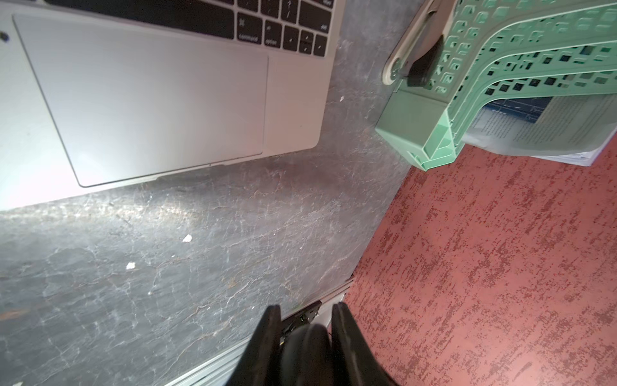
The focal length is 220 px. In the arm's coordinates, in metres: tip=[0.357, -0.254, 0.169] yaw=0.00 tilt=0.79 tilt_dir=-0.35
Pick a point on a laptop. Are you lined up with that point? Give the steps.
Laptop: pixel (144, 89)
Spot straight below the gripper: (181, 166)
Offset right in the image ≈ -0.002 m
Offset up in the image ≈ 0.056 m
Image right, in the arm's axes = (cos(yaw), sin(yaw)) = (cos(0.00), sin(0.00)) = (1.000, 0.000)
Image up, in the arm's axes = (-sin(yaw), cos(yaw)) = (0.000, 1.000)
Move = offset right × image right + offset up × image up = -0.002 × (1.000, 0.000) + 0.056 × (0.000, 1.000) = (-0.002, 0.056) m
Goal = tip + move = (0.357, -0.254) + (-0.002, 0.056) = (0.355, -0.198) m
Length of the move = √((-0.002)² + 0.056²) = 0.056 m
Lined up (within 0.02 m)? 0.056 ≥ 0.02, so no
